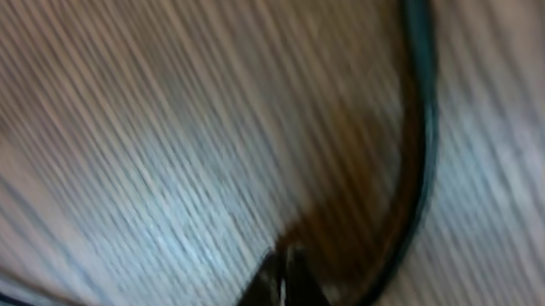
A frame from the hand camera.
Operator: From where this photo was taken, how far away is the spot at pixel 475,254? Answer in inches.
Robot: roughly 3.4in
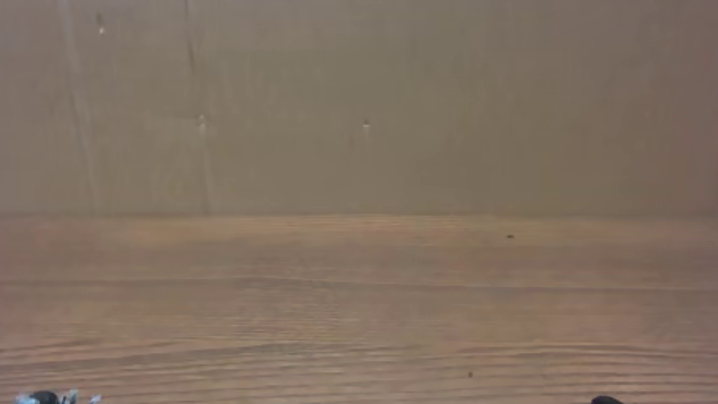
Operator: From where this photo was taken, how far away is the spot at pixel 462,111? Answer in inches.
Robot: roughly 23.5in
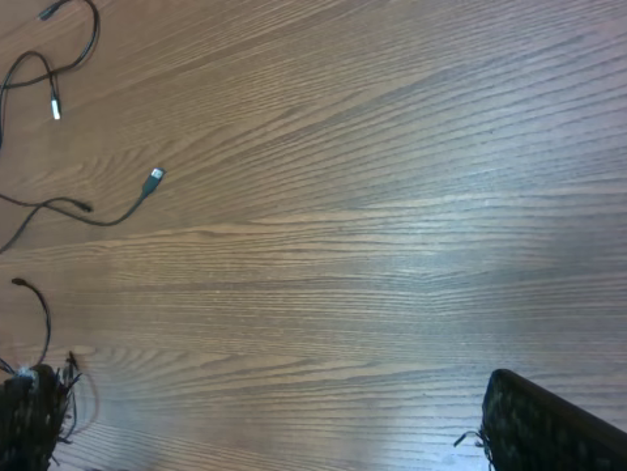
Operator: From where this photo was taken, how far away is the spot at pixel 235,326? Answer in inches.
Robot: roughly 20.5in
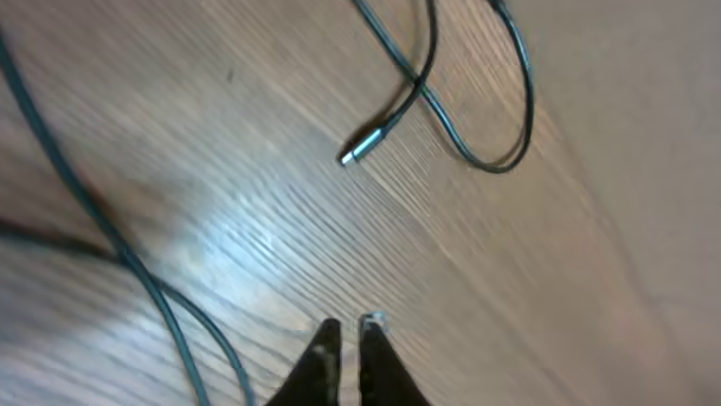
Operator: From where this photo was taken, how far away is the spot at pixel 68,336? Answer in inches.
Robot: roughly 6.1in
